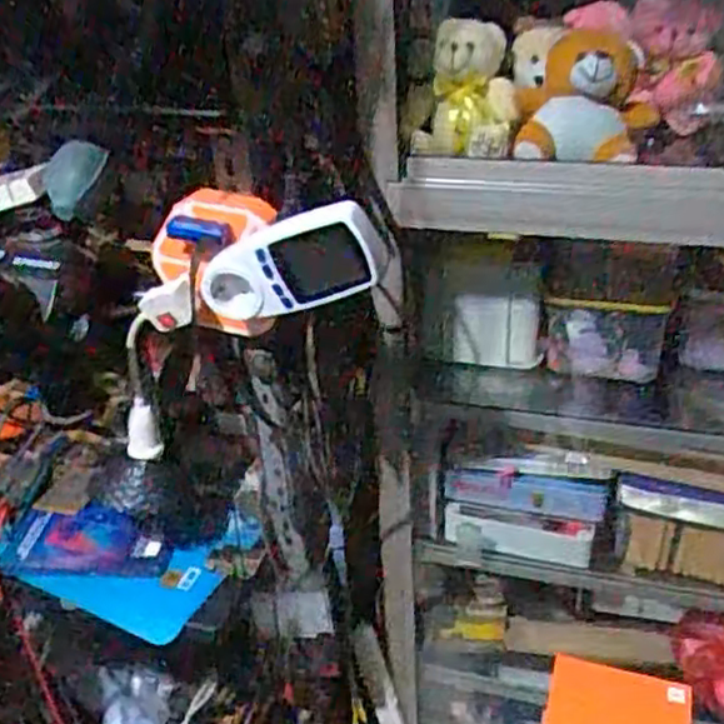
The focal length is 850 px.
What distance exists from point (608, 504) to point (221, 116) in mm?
670

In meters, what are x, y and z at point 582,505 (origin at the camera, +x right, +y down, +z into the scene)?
(0.278, 0.181, 1.067)

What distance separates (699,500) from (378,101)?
60.3 cm

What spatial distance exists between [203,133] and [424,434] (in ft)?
1.668

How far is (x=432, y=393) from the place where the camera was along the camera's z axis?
3.485 ft

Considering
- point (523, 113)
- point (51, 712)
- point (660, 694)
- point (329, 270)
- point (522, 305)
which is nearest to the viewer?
point (660, 694)

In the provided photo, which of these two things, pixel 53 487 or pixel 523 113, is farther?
pixel 53 487

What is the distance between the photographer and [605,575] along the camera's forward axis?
108.2 cm

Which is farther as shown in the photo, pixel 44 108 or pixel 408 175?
pixel 408 175

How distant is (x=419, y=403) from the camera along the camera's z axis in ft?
3.494

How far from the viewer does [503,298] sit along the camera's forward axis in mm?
1016

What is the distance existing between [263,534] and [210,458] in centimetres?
19.2

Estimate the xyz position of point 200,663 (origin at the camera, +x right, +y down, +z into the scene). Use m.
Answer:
(-0.240, 0.448, 1.257)

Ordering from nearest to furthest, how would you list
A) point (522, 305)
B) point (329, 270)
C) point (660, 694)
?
point (660, 694)
point (329, 270)
point (522, 305)

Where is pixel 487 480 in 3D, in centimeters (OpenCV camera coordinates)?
(16.2, 15.4, 109.4)

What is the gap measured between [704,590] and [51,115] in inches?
35.65

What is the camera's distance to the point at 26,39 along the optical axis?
704 mm

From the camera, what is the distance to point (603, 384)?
106.5cm

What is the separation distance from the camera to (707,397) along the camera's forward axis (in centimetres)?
104.0

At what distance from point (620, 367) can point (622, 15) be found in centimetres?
40.2

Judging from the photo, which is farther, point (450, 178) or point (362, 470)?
point (362, 470)

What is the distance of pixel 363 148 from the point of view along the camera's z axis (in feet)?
2.578

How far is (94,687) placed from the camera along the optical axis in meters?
1.275
